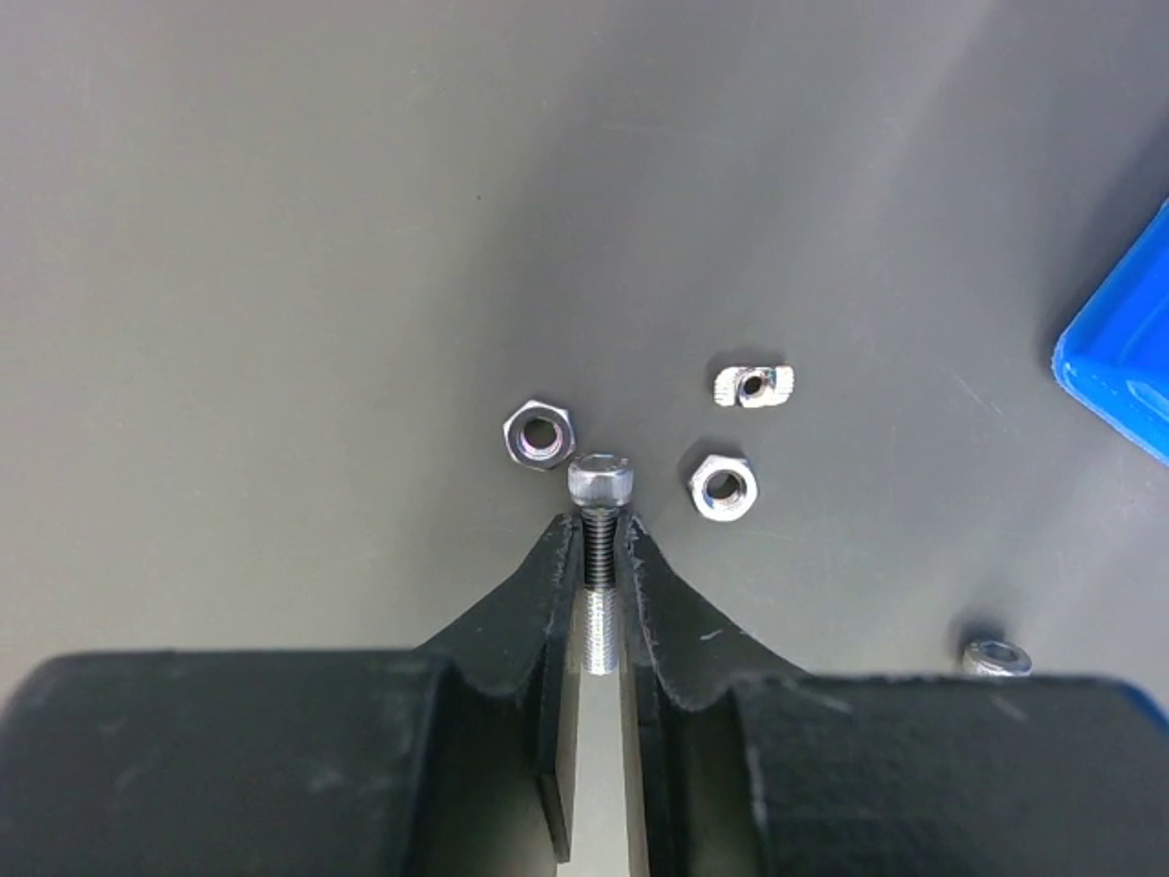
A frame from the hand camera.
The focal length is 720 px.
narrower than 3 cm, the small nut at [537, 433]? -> yes
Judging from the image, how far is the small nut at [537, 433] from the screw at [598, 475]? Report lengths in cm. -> 1.6 cm
